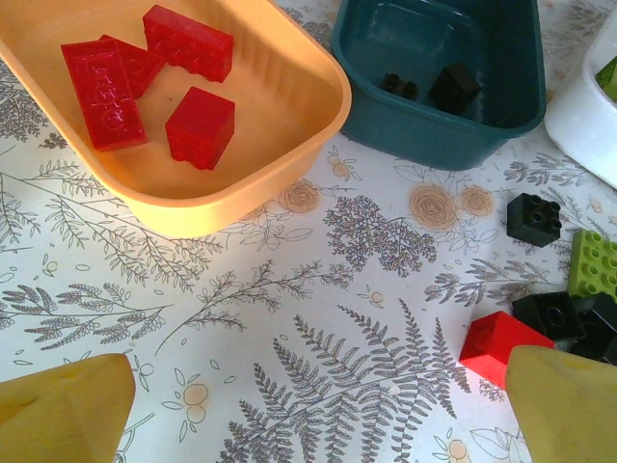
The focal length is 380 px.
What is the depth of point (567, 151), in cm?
34.1
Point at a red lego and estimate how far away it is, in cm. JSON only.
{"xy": [189, 43], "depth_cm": 27.7}
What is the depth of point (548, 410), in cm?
7.8
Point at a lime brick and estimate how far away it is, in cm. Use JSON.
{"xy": [594, 253], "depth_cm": 29.0}
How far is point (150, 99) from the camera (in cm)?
28.0
